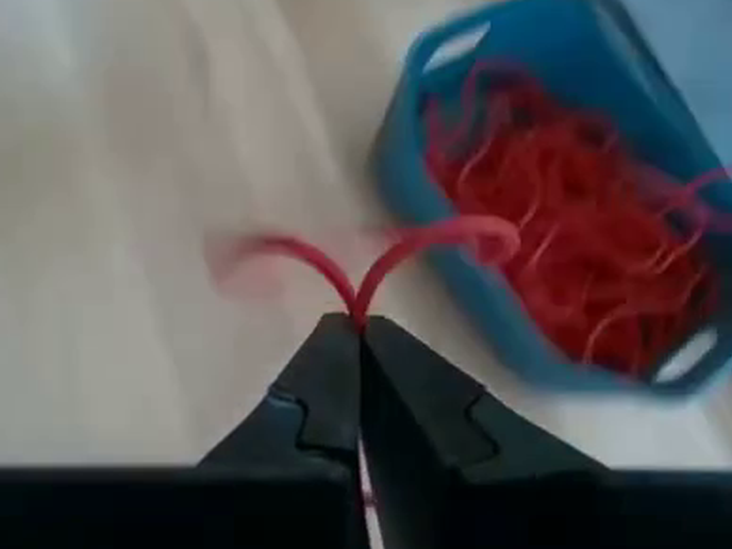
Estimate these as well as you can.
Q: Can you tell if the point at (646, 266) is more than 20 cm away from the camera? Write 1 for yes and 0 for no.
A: 1
